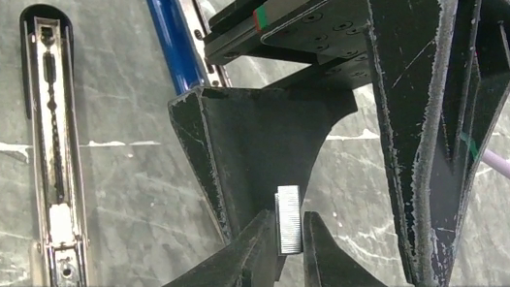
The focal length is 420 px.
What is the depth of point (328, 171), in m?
0.381
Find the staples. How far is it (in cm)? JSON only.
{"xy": [288, 214], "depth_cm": 14.6}
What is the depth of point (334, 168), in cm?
38.5
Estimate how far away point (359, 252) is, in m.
0.384
